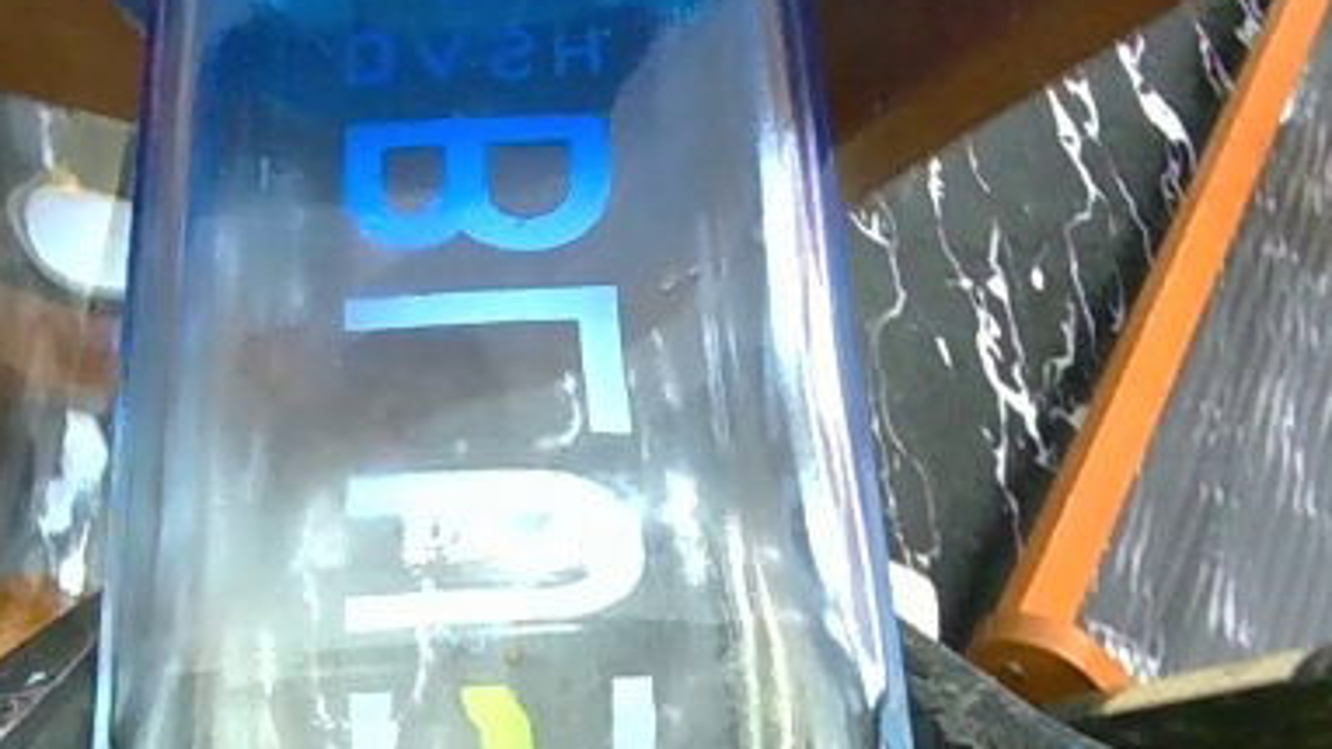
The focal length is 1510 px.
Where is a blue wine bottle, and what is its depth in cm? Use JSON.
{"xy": [507, 747], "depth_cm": 10.7}
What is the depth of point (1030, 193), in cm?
50.3
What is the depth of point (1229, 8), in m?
0.615
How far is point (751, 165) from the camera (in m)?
0.122
